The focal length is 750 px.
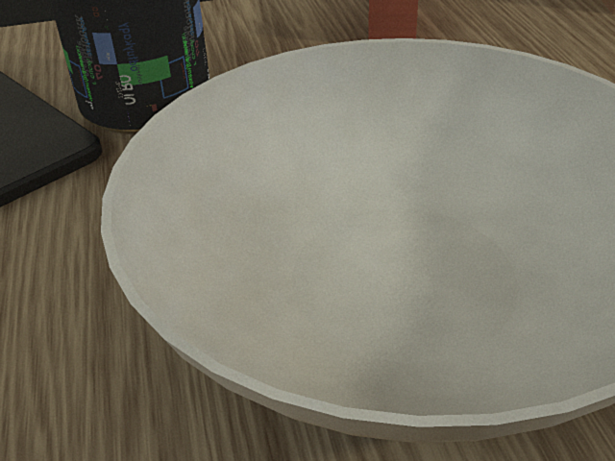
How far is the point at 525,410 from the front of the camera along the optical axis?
0.17 m

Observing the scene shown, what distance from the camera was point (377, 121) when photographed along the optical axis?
12.50 inches

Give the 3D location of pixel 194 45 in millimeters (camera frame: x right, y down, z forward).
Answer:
(-52, -85, 347)

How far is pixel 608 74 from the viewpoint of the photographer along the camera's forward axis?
386 millimetres

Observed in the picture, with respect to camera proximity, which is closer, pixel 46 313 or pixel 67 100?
pixel 46 313

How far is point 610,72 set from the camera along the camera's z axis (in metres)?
0.39

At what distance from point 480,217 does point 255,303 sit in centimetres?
9.7

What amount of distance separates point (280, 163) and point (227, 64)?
0.13 m

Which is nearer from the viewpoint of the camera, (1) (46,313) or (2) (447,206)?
(1) (46,313)

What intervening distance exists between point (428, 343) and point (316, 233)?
0.222 feet

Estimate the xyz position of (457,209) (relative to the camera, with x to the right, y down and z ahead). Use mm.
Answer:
(59, -8, 297)

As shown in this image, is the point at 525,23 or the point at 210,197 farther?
the point at 525,23

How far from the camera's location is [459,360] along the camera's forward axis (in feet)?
0.78

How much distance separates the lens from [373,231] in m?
0.29

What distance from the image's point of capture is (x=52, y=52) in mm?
430

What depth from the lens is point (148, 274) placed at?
0.760ft

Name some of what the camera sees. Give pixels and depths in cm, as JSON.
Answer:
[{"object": "bowl", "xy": [381, 236], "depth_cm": 28.7}]

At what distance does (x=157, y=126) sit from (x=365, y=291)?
0.312ft
